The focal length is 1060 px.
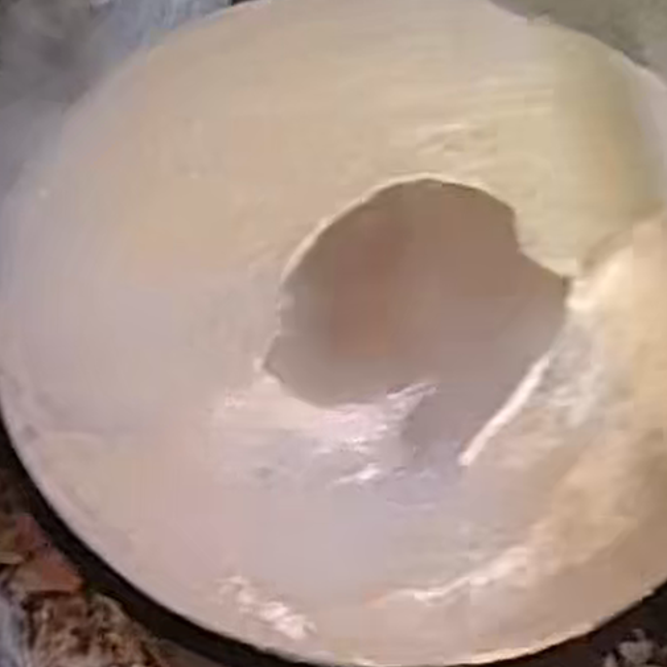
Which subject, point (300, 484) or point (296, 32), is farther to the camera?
point (296, 32)

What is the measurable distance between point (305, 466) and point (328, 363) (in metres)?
0.057

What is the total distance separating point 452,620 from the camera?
0.436 metres

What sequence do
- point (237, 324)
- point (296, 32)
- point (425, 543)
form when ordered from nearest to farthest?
point (425, 543)
point (237, 324)
point (296, 32)

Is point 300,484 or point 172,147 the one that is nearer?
point 300,484

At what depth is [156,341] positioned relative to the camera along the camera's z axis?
50.0 cm

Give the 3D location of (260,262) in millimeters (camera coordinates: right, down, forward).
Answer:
(-35, -34, 517)

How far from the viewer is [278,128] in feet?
1.813

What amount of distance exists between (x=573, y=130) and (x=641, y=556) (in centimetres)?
22.8

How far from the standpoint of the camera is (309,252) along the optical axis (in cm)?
52.0

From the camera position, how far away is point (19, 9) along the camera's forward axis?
105.5 centimetres

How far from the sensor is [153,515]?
45.5cm

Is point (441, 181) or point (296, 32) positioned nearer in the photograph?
point (441, 181)

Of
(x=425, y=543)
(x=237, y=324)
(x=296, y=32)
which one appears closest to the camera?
(x=425, y=543)

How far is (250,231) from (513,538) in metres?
0.195

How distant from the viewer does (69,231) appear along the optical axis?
527 millimetres

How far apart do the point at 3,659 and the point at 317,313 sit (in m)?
0.496

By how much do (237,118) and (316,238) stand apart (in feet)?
0.267

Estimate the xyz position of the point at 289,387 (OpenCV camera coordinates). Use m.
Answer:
(-0.020, 0.025, 0.483)

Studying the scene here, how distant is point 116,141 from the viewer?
1.788ft

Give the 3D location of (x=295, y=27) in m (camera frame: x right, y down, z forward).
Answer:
(-0.020, -0.165, 0.590)

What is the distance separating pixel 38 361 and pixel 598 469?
0.854 ft

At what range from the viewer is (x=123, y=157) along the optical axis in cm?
54.2
